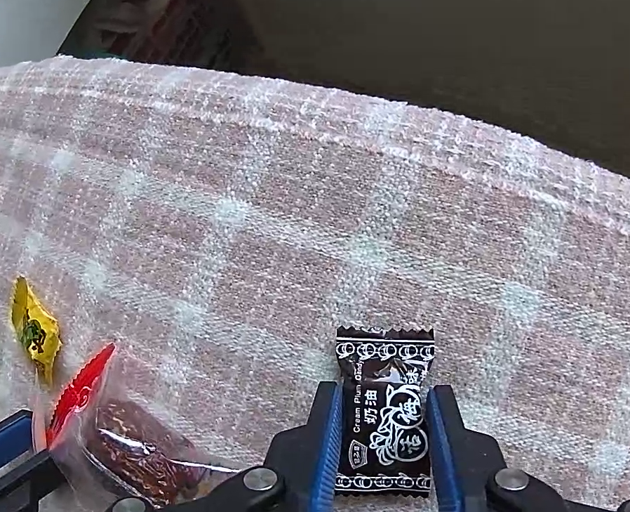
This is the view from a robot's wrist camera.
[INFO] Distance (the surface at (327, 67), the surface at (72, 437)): 823 millimetres
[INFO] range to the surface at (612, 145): 643 millimetres
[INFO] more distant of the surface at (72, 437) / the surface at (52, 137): The surface at (52, 137)
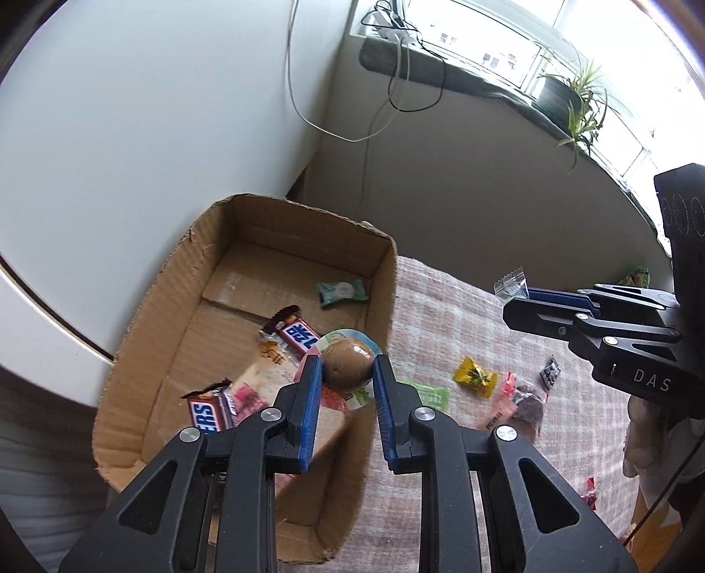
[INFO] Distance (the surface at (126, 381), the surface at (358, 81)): 626 millimetres
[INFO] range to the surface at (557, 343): 303 millimetres
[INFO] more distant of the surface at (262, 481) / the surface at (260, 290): The surface at (260, 290)
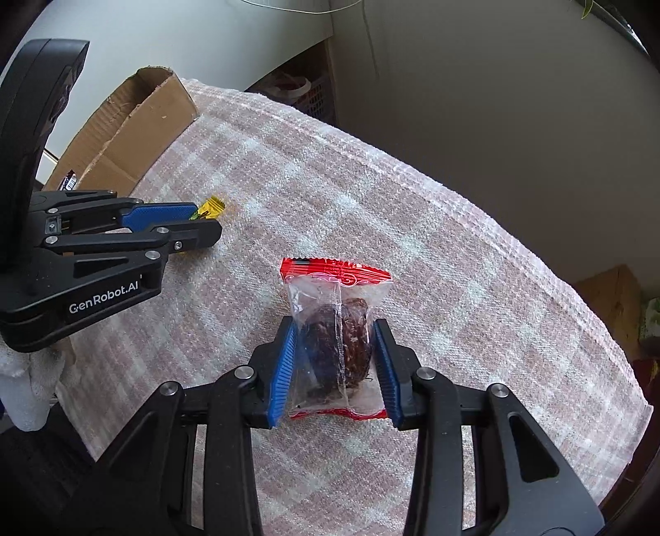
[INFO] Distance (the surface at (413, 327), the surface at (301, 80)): 670 millimetres
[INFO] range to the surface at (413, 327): 134 millimetres
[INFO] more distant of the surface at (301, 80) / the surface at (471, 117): The surface at (301, 80)
